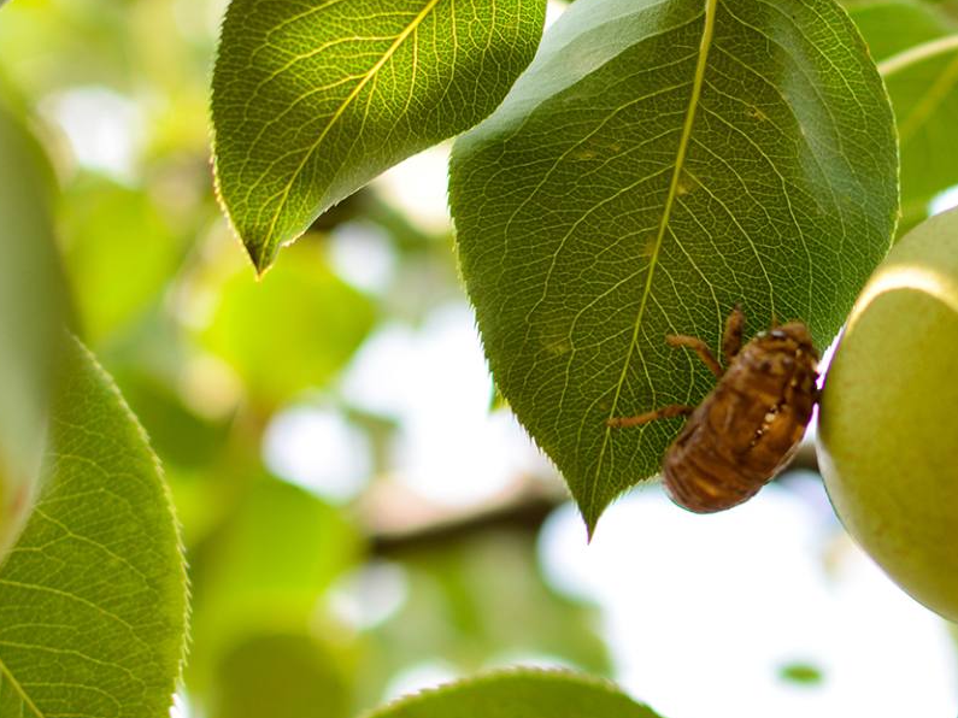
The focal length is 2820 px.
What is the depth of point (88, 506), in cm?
43.7
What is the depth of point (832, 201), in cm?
44.3
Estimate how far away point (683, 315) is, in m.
0.445
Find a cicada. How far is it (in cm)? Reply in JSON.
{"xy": [738, 415], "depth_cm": 41.9}
